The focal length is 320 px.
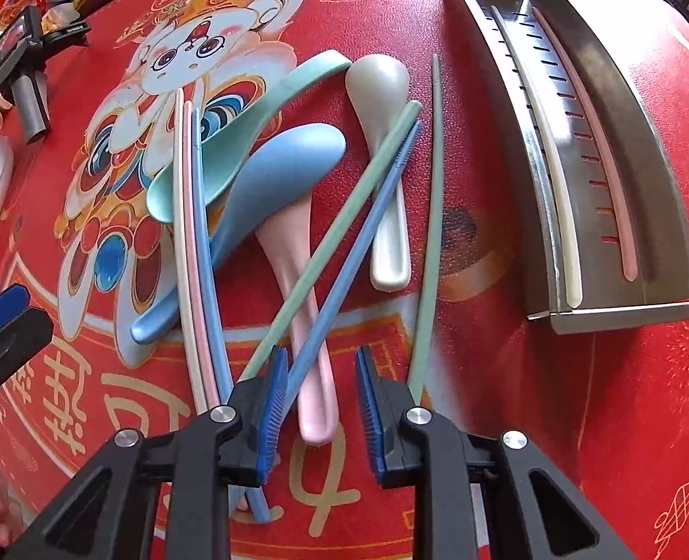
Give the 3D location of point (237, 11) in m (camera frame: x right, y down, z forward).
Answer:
(-0.093, -0.249, 0.211)

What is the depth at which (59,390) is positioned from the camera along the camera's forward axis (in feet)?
0.531

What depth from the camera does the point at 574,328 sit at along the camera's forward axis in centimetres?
8.8

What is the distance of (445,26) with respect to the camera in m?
0.171

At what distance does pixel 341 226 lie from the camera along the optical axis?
5.44 inches

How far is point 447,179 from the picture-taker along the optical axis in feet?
0.488

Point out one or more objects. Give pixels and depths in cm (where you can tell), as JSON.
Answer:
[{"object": "blue chopstick", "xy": [352, 260], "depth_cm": 13.4}, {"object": "steel tray", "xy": [655, 144]}, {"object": "pink spoon", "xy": [286, 247], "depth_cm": 14.1}]

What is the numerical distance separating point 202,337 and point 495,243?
140 mm

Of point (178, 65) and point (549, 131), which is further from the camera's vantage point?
point (178, 65)

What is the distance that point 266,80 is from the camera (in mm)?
181

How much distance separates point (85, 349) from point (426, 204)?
23.0 cm

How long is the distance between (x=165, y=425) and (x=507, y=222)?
0.674 ft

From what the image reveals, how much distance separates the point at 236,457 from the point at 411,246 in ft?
0.370

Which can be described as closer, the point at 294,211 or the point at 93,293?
the point at 294,211

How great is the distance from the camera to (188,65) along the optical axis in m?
0.202

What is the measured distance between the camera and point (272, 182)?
0.133m

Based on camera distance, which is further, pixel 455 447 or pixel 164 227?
pixel 164 227

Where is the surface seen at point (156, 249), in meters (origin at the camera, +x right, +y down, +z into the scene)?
(-0.111, -0.018, 0.168)
